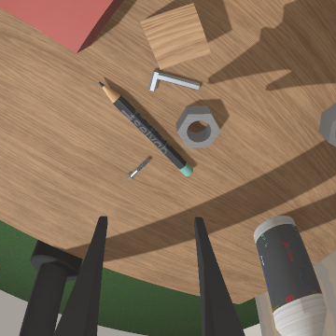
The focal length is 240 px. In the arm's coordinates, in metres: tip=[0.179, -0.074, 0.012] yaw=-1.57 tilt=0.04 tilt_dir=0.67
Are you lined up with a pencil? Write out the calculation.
Pencil: pixel (148, 130)
Where the gripper would land: (154, 130)
Error right in the picture ≈ -0.006 m
Error up in the picture ≈ 0.002 m
Picture right, in the arm's axes = (cos(yaw), sin(yaw)) = (cos(-1.57), sin(-1.57)) = (0.001, -1.000)
Picture up, in the arm's axes = (-sin(yaw), cos(yaw)) = (1.000, 0.001)
Move = error right · picture right + error up · picture up = -0.006 · (0.001, -1.000) + 0.002 · (1.000, 0.001) = (0.002, 0.006) m
Goal = tip + move = (0.179, -0.074) + (0.002, 0.006) = (0.181, -0.068) m
Distance to move = √(0.002² + 0.006²) = 0.006 m
Lined up (within 0.02 m)? 0.006 < 0.02, so yes
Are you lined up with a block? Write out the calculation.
Block: pixel (175, 36)
Where the gripper would land: (154, 130)
Error right in the picture ≈ 0.012 m
Error up in the picture ≈ 0.085 m
Picture right, in the arm's axes = (cos(yaw), sin(yaw)) = (cos(-1.57), sin(-1.57)) = (0.001, -1.000)
Picture up, in the arm's axes = (-sin(yaw), cos(yaw)) = (1.000, 0.001)
Move = error right · picture right + error up · picture up = 0.012 · (0.001, -1.000) + 0.085 · (1.000, 0.001) = (0.085, -0.012) m
Goal = tip + move = (0.179, -0.074) + (0.085, -0.012) = (0.264, -0.086) m
Distance to move = √(0.085² + (-0.012)²) = 0.086 m
Lined up (within 0.02 m)? 0.086 ≥ 0.02, so no
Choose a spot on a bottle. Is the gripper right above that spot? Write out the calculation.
Bottle: pixel (290, 278)
Where the gripper would land: (154, 130)
Error right in the picture ≈ 0.155 m
Error up in the picture ≈ -0.126 m
Picture right, in the arm's axes = (cos(yaw), sin(yaw)) = (cos(-1.57), sin(-1.57)) = (0.001, -1.000)
Picture up, in the arm's axes = (-sin(yaw), cos(yaw)) = (1.000, 0.001)
Move = error right · picture right + error up · picture up = 0.155 · (0.001, -1.000) + (-0.126) · (1.000, 0.001) = (-0.126, -0.155) m
Goal = tip + move = (0.179, -0.074) + (-0.126, -0.155) = (0.053, -0.229) m
Distance to move = √((-0.126)² + (-0.155)²) = 0.200 m
Lined up (within 0.02 m)? 0.200 ≥ 0.02, so no
